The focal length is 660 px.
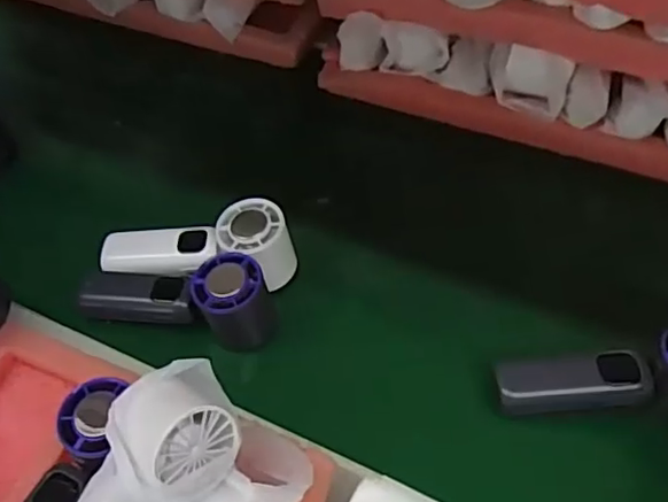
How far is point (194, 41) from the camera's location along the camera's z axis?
2.379ft

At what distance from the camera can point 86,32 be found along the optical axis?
844 millimetres

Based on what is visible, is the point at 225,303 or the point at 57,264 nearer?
the point at 225,303

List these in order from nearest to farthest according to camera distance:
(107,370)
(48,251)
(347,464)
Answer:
(347,464) < (107,370) < (48,251)

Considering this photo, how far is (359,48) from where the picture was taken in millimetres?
657

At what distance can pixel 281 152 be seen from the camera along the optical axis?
2.494 feet

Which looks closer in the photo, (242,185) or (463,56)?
(463,56)

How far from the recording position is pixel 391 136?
2.189ft

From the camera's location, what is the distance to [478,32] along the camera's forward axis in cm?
61.6

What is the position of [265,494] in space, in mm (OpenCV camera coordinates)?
(-38, 133, 353)

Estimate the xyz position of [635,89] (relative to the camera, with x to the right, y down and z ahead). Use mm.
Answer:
(245, -132, 592)

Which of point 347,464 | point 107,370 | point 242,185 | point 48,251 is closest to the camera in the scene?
point 347,464

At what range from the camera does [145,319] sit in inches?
19.73

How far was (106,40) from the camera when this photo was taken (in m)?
0.86

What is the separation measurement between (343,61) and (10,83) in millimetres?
437

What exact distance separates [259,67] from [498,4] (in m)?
0.26

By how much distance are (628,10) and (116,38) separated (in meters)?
0.61

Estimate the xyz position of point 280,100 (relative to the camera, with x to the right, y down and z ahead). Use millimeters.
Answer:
(-61, -165, 738)

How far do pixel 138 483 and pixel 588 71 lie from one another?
0.49 metres

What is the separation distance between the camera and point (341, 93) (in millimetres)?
674

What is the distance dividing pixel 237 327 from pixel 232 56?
364mm

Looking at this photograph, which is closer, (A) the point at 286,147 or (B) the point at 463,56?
(B) the point at 463,56

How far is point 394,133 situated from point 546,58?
14.6 cm
